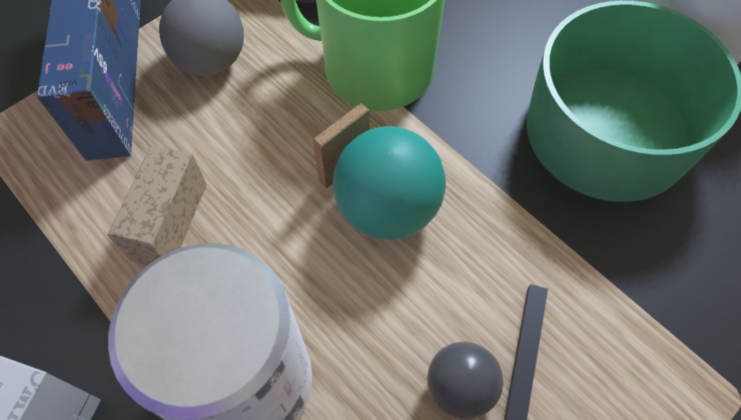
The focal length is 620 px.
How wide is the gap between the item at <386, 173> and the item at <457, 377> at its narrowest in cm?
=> roughly 6.6cm
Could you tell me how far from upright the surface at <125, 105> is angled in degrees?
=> roughly 0°
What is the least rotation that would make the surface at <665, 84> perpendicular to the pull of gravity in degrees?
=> roughly 85°
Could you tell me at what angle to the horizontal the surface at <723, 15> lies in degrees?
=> roughly 90°
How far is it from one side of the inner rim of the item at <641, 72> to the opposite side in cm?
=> roughly 11.0cm
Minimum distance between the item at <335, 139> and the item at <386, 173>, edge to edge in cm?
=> roughly 0.5cm
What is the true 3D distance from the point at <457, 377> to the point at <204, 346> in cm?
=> roughly 13.1cm
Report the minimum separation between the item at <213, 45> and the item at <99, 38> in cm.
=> roughly 2.6cm
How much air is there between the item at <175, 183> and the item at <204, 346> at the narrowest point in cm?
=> roughly 4.8cm
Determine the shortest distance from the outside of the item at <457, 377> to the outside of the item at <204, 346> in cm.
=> roughly 6.3cm
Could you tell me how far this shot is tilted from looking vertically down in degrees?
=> roughly 28°
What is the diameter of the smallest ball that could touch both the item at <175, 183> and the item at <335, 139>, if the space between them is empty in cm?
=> roughly 7.3cm
